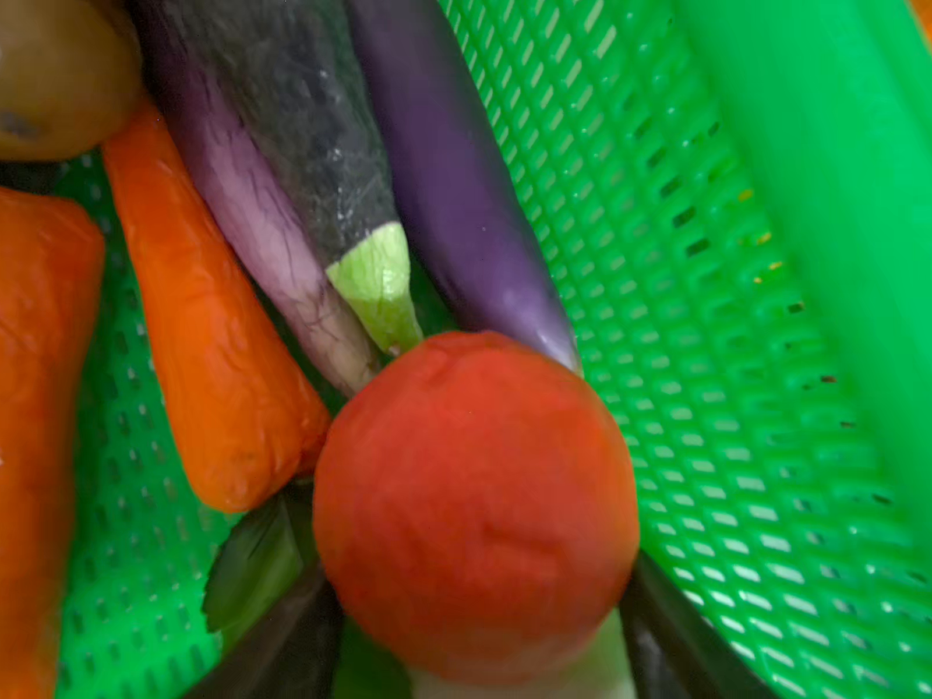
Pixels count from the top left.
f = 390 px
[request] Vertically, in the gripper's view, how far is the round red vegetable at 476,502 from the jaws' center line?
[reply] Looks like 0.038m up.
